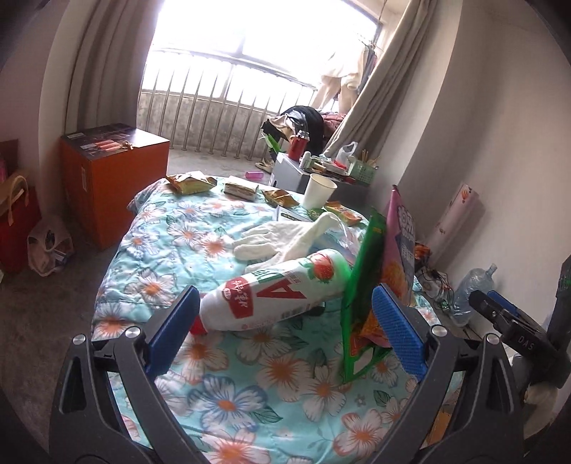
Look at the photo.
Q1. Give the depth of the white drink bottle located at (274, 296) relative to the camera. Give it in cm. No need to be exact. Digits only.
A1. 22

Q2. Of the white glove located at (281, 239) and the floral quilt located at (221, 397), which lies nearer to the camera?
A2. floral quilt

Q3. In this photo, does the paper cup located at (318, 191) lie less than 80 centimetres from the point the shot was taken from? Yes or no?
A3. Yes.

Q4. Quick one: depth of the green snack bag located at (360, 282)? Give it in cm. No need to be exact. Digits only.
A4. 23

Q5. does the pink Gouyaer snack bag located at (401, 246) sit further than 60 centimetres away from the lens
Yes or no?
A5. No.

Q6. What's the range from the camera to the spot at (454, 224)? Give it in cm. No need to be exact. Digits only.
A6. 128

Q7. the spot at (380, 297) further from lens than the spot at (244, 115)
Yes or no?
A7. No.

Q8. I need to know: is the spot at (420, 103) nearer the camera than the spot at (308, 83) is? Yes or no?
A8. Yes.

